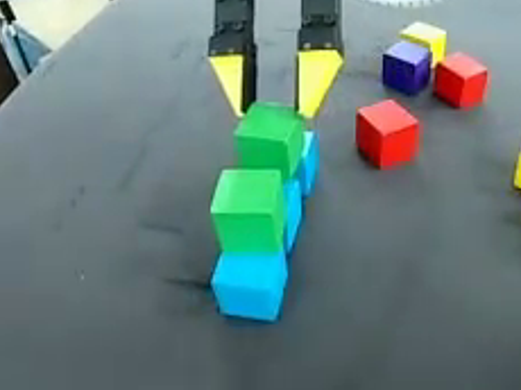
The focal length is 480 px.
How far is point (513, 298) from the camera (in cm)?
23.8
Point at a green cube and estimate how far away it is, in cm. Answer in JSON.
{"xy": [250, 205], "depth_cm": 22.0}
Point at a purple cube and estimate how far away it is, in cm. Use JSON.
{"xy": [406, 60], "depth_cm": 33.4}
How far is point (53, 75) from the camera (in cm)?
45.5
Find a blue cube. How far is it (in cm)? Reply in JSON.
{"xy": [250, 284], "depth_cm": 22.8}
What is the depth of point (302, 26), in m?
0.236
